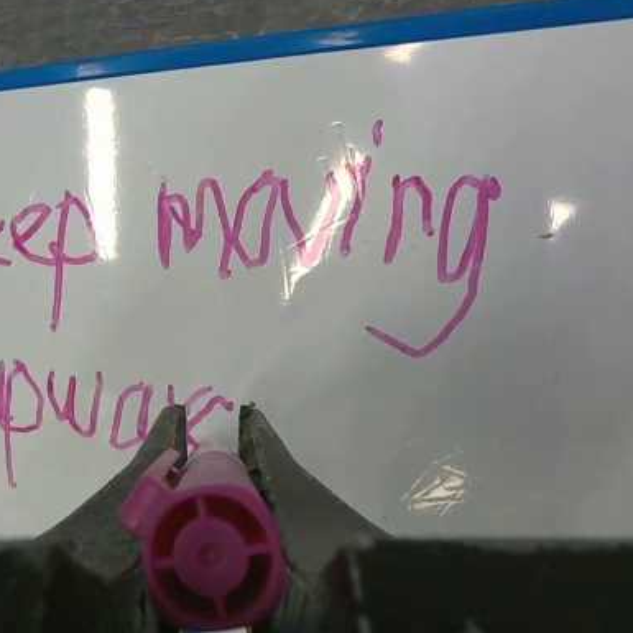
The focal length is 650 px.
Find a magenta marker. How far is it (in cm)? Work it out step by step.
Location: (203, 551)
Edge pixels: (143, 565), (271, 513)
Size in the image = sqrt((271 - 143)^2 + (565 - 513)^2) = 138 px
Real size: about 1.5 cm
Distance from the camera = focal length * real size / size in the image = 650 * 1.5 / 138 = 7.1 cm
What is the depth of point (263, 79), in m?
0.17
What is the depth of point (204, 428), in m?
0.22
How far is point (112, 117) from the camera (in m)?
0.19
